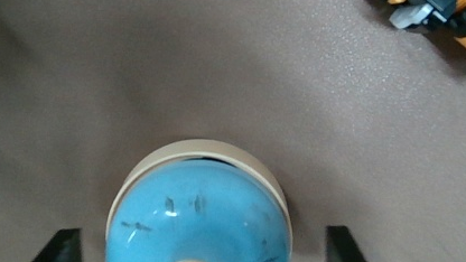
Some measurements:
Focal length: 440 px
The gap from the gripper tips to the bell at x=198, y=251 is around 44 mm.
